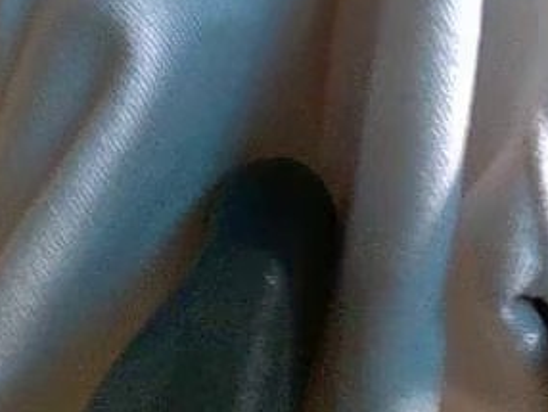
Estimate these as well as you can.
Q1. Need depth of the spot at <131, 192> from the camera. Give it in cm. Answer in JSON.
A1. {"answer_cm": 9.1}

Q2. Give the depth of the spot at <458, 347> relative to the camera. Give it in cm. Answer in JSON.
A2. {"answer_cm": 7.9}

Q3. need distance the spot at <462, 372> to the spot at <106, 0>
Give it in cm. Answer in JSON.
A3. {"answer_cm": 5.5}

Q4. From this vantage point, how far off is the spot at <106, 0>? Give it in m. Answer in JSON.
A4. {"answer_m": 0.087}

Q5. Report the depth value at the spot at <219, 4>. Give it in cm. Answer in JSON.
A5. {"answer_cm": 9.2}

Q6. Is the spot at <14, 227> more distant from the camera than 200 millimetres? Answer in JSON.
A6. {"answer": false}

